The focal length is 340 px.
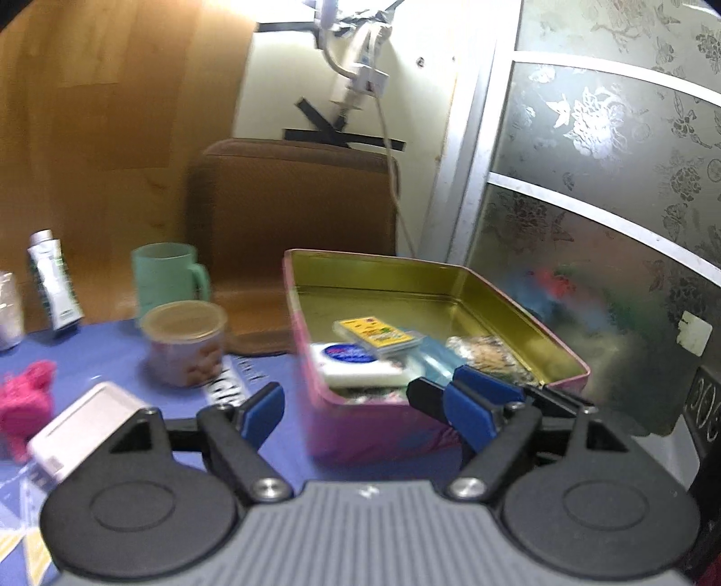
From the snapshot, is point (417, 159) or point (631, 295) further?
point (417, 159)

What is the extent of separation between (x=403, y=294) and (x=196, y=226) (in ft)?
1.080

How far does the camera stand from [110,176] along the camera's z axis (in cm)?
31.0

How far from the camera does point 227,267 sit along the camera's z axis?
1.434 ft

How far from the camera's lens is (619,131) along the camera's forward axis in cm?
36.1

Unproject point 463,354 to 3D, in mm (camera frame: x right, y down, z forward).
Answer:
(106, 48, 356)

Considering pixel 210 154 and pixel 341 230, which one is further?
pixel 341 230

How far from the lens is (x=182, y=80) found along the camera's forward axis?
0.997ft

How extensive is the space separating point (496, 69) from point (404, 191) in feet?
1.079

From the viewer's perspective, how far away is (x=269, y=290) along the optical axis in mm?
477

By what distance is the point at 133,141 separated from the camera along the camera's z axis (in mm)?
308

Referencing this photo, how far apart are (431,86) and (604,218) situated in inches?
15.30

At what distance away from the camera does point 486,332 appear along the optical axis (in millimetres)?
482

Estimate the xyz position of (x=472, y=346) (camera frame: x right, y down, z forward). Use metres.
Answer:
(0.120, 0.041, 0.369)

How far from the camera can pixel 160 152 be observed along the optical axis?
339 mm

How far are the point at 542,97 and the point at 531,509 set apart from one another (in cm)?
65.3

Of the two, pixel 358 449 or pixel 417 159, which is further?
pixel 417 159

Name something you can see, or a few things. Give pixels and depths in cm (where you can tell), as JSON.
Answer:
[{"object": "yellow pack", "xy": [376, 336], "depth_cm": 33.8}, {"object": "lidded snack cup", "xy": [185, 342], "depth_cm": 25.8}, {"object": "pink tin box", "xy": [360, 432], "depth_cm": 22.0}, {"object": "green mug", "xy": [166, 280], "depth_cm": 32.7}, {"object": "white tube", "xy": [54, 283]}, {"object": "white soap bar", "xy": [356, 362], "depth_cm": 29.9}]
